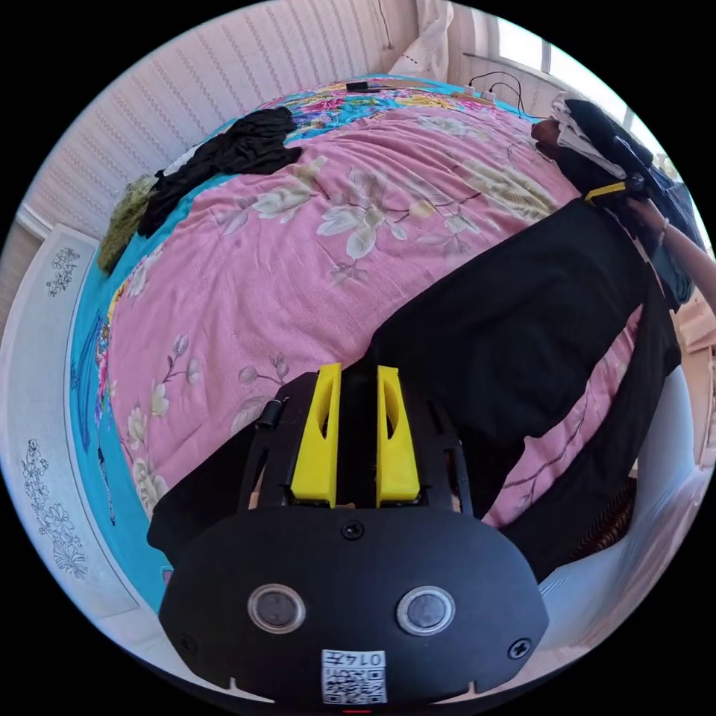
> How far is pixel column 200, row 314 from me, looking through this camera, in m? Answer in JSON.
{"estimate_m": 0.202}
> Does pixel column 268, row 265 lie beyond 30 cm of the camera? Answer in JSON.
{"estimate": false}
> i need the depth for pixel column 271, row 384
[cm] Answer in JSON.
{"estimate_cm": 17.2}
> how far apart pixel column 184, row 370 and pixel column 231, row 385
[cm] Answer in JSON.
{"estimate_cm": 8.4}
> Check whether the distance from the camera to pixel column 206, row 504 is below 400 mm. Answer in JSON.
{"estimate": true}
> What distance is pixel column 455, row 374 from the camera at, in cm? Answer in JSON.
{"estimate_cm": 15.3}
